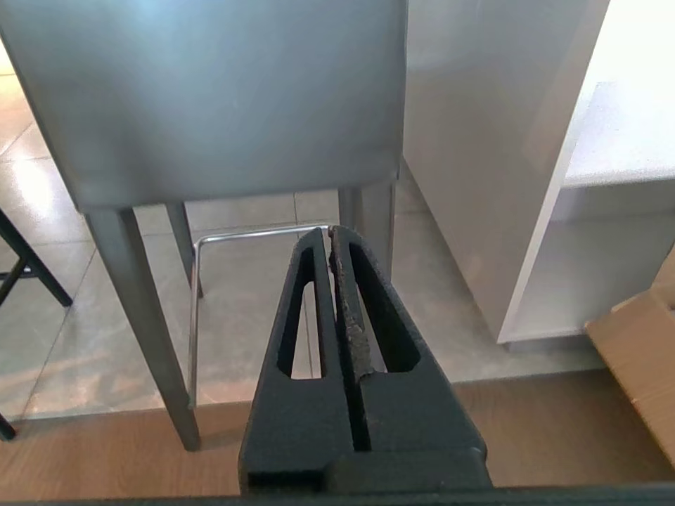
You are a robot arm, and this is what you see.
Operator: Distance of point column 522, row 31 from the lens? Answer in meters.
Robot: 0.693 meters.
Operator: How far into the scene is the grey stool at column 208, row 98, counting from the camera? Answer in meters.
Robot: 0.434 meters.
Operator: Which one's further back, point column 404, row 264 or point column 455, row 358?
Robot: Point column 404, row 264.
